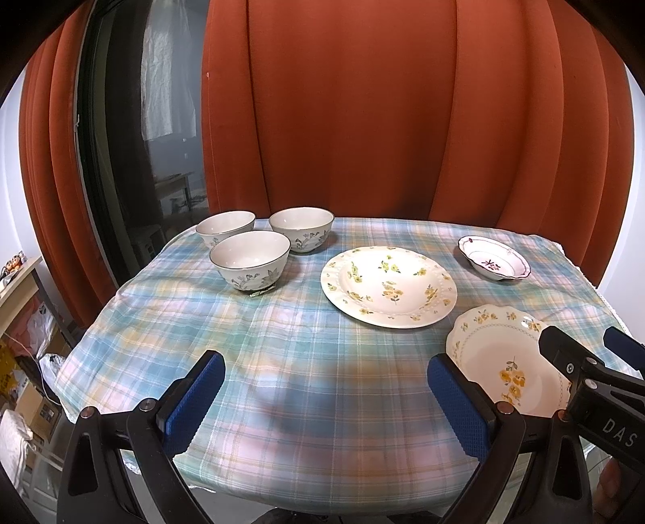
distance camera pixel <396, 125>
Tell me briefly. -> 494 mm.
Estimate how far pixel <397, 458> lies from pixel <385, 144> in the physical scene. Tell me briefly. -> 612 mm
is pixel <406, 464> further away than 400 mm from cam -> no
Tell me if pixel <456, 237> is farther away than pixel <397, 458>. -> yes
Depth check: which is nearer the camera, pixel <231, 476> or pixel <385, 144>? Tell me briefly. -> Closer: pixel <231, 476>
